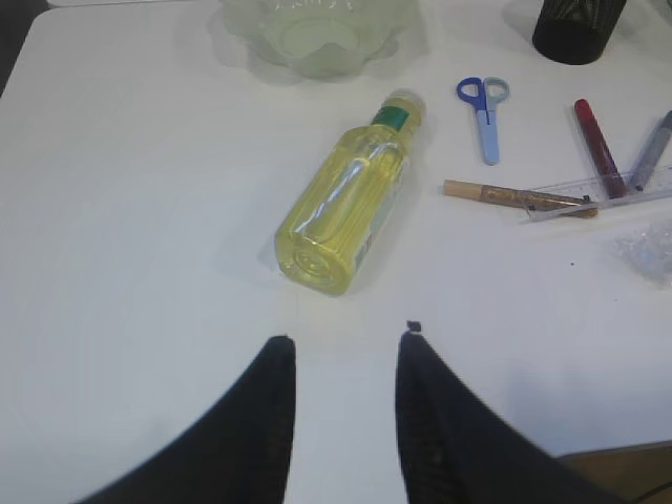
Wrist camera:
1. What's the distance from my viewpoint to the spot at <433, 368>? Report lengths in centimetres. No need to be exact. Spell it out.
ten centimetres
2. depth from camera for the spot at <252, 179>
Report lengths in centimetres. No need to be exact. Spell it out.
forty-seven centimetres
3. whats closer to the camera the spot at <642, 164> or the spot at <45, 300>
the spot at <45, 300>
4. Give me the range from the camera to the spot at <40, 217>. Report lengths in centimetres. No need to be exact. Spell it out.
forty-four centimetres
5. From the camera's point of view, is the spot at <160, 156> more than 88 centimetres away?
no
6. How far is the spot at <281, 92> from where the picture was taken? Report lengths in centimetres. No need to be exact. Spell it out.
fifty-four centimetres
